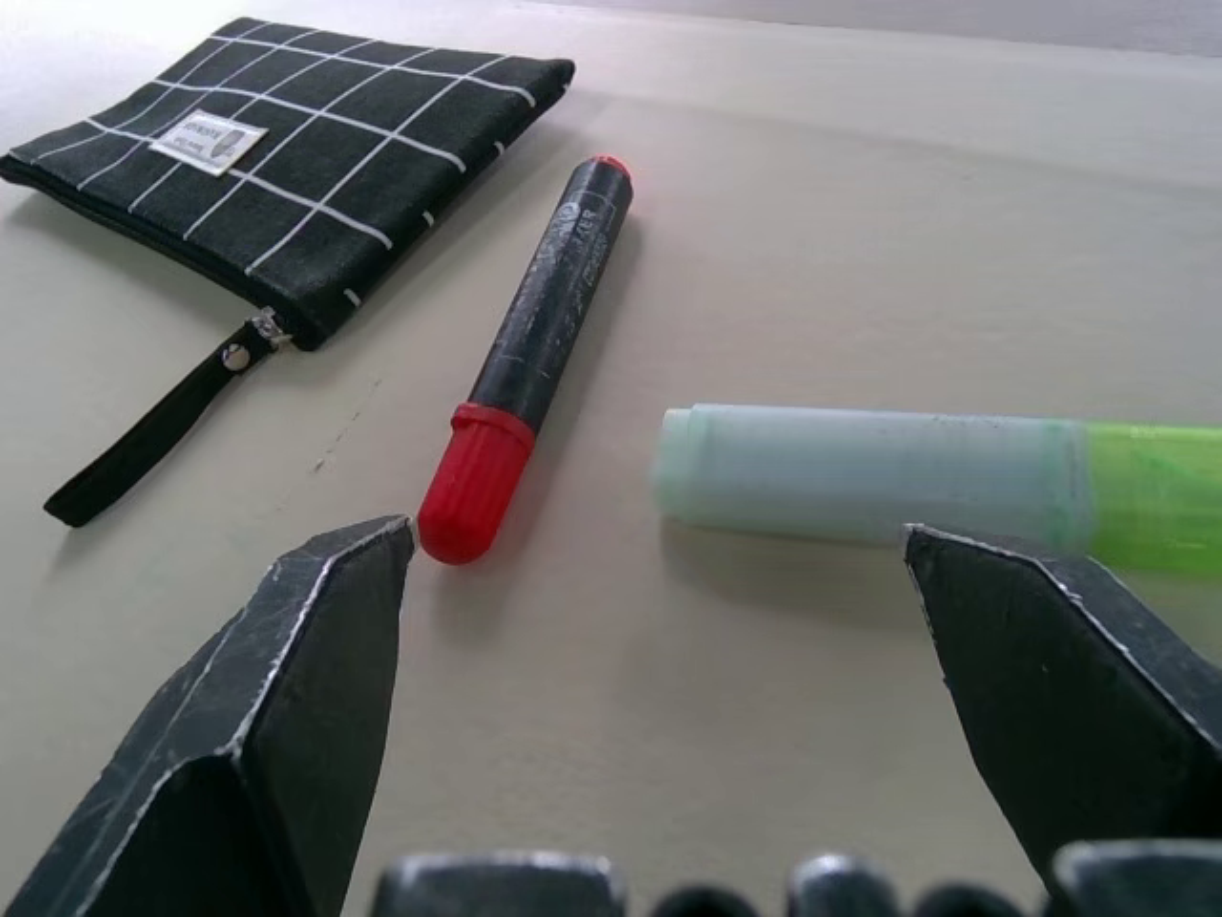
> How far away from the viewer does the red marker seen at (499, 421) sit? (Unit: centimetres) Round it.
17 centimetres.
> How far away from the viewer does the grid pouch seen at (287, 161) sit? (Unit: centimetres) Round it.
25 centimetres.
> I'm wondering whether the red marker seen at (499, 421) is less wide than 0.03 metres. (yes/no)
Yes.
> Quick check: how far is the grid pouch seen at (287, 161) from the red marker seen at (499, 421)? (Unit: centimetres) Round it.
14 centimetres.
